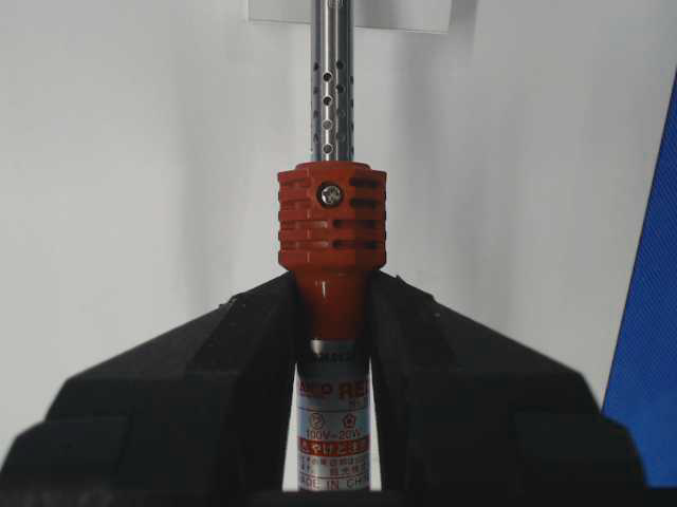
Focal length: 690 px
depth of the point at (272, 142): 8.3 inches
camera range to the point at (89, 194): 8.1 inches
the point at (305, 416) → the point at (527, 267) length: 4.9 inches
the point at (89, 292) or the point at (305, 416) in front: the point at (305, 416)
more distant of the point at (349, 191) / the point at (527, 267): the point at (527, 267)
